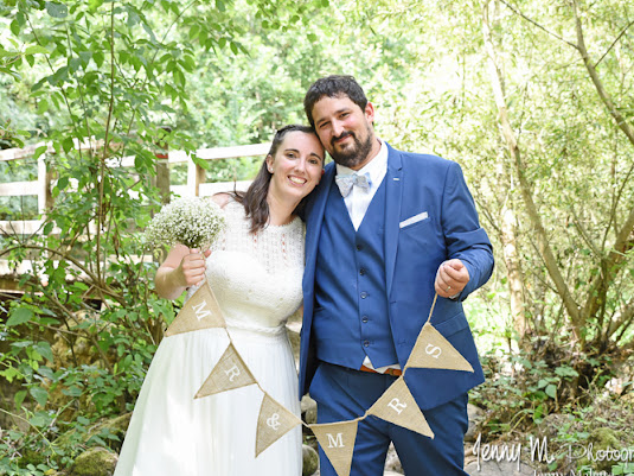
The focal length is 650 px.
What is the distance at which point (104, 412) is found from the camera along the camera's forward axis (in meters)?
4.14

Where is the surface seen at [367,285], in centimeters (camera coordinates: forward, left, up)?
(234, -19, -17)

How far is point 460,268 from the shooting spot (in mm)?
2094

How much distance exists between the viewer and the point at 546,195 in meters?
4.83

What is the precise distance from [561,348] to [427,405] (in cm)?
263

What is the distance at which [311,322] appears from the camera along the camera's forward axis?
2417 mm

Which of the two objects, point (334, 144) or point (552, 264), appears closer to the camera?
point (334, 144)

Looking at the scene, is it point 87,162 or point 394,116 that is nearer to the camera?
point 87,162

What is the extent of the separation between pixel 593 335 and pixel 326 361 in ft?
9.52

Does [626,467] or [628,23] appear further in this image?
[628,23]

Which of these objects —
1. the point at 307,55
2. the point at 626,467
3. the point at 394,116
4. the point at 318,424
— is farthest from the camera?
the point at 307,55

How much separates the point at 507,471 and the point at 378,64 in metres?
9.47

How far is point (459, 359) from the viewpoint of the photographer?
7.15ft

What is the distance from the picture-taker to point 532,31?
5.02 m

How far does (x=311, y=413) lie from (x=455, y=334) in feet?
7.66

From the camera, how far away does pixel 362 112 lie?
2516mm

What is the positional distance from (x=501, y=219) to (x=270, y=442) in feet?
11.1

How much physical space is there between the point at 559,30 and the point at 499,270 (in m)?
2.14

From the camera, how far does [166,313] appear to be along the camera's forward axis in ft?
11.6

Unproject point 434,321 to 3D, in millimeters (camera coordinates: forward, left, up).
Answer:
(2312, -421, -298)

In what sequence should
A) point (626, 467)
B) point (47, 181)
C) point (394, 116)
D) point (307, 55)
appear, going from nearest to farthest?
1. point (626, 467)
2. point (394, 116)
3. point (47, 181)
4. point (307, 55)

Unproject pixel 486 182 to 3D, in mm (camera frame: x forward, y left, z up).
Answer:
(5205, -1369, 450)

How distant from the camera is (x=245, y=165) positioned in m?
12.3
